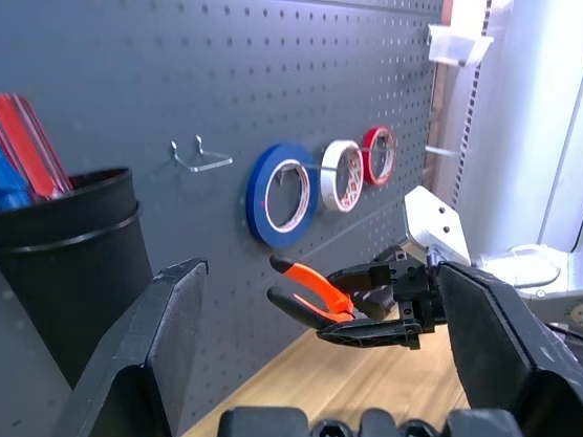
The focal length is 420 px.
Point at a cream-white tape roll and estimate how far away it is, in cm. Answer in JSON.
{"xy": [341, 149], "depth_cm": 49.9}
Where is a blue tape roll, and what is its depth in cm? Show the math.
Position in the image: (278, 236)
Opposite edges: (283, 144), (283, 246)
Size in pixels = 246 − 144 = 102 px
True size ≈ 11.3 cm
Depth = focal length × true size / size in pixels = 420 × 11.3 / 102 = 46.5 cm
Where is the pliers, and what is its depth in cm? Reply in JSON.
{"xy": [411, 280], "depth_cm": 34.3}
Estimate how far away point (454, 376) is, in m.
0.513
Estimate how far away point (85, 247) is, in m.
0.198
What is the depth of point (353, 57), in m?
0.517
